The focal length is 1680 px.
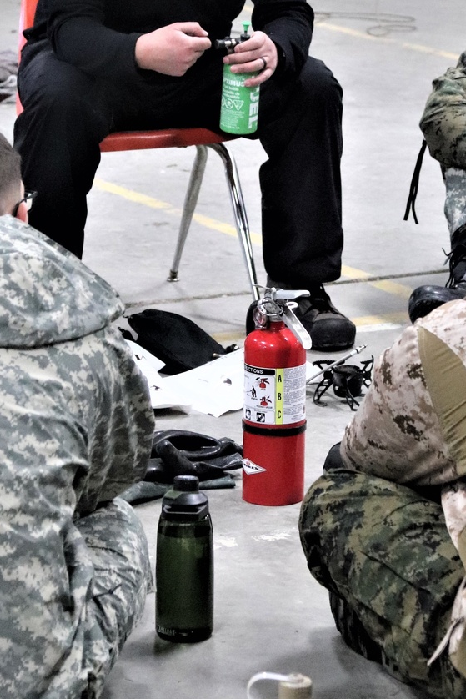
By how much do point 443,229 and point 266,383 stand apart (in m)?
2.43

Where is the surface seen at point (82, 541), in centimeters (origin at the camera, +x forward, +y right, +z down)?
(257, -23, 29)

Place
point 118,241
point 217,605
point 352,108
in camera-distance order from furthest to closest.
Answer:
point 352,108 → point 118,241 → point 217,605

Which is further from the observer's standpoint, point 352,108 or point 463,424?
point 352,108

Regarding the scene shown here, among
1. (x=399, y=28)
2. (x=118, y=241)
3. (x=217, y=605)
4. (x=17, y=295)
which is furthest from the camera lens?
(x=399, y=28)

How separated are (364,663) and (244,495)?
0.78 m

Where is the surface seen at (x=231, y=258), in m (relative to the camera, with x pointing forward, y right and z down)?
(5.45, -0.01, -0.30)

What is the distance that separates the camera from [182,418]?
405 centimetres

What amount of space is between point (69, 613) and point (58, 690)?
0.11 metres

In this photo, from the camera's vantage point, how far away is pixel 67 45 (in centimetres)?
447

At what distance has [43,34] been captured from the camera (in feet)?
15.5

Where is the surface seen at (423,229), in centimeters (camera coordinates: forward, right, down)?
(577, 65, -41)

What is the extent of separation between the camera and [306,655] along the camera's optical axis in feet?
9.59

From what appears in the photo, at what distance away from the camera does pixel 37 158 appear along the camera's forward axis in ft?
14.5

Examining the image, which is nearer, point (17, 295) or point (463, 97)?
point (17, 295)

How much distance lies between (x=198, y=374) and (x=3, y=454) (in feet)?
6.12

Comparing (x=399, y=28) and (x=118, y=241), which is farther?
(x=399, y=28)

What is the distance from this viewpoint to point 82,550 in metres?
2.54

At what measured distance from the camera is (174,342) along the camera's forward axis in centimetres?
433

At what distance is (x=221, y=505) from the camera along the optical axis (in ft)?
11.8

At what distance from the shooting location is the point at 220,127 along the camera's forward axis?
459 centimetres

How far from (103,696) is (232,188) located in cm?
221

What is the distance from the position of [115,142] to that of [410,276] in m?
1.16
